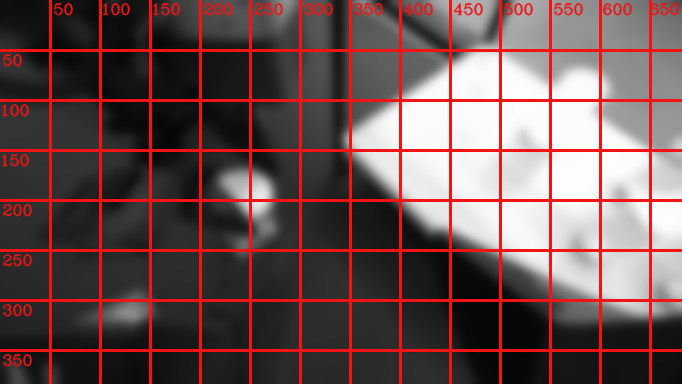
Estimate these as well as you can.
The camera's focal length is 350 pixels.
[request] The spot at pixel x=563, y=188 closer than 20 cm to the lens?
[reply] Nope.
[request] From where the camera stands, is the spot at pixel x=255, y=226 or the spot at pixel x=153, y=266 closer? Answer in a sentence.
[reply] Looking at the spot at pixel x=255, y=226 and the spot at pixel x=153, y=266, what sits nearer the lens is the spot at pixel x=255, y=226.
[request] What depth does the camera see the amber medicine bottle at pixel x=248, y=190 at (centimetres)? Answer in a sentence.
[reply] The camera sees the amber medicine bottle at pixel x=248, y=190 at a depth of 24.3 cm.
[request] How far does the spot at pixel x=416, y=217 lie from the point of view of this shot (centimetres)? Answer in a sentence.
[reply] In this image, the depth of the spot at pixel x=416, y=217 is roughly 26.5 cm.
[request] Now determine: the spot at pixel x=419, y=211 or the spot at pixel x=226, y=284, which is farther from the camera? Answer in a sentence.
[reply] As for the spot at pixel x=419, y=211 and the spot at pixel x=226, y=284, the farther away is the spot at pixel x=419, y=211.
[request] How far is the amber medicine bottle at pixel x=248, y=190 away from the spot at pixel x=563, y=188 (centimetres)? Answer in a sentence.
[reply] The Euclidean distance from the amber medicine bottle at pixel x=248, y=190 to the spot at pixel x=563, y=188 measures 24.2 cm.
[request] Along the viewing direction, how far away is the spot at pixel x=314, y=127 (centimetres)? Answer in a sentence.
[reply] In camera coordinates, the spot at pixel x=314, y=127 has a depth of 36.0 cm.
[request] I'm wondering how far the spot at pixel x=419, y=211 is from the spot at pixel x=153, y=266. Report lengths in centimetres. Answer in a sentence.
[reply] In the real scene, the spot at pixel x=153, y=266 and the spot at pixel x=419, y=211 are separated by 22.1 cm, point to point.
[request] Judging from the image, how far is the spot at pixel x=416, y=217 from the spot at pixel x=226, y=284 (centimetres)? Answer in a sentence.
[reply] The estimated distance from the spot at pixel x=226, y=284 to the spot at pixel x=416, y=217 is 21.0 cm.
